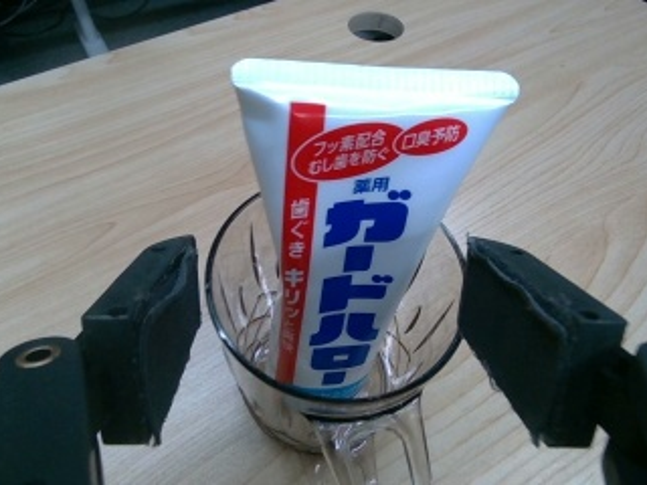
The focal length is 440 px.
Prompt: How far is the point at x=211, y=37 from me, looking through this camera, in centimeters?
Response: 37.0 cm

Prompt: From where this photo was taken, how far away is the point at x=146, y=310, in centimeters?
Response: 6.9 cm

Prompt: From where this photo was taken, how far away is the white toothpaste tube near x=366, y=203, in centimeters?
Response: 10.5 cm

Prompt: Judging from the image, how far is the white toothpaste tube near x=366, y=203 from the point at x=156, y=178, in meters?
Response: 0.209 m

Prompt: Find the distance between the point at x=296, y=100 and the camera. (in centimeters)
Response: 8.9 cm

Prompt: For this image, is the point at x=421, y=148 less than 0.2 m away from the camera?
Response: yes

